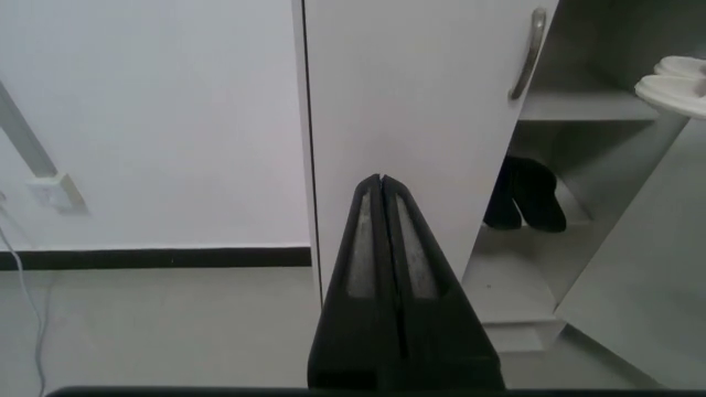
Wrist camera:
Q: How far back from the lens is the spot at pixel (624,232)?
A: 59.4 cm
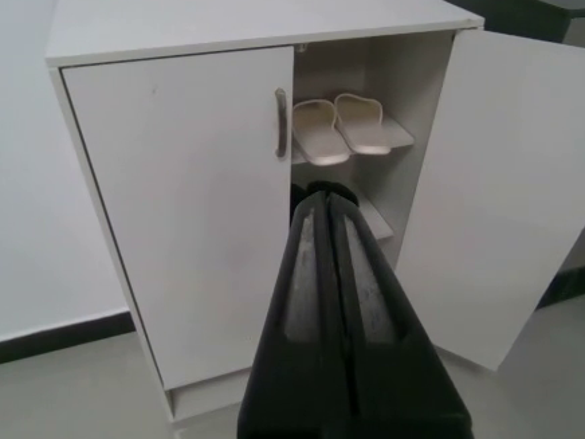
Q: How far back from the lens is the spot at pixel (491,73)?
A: 60.6 cm
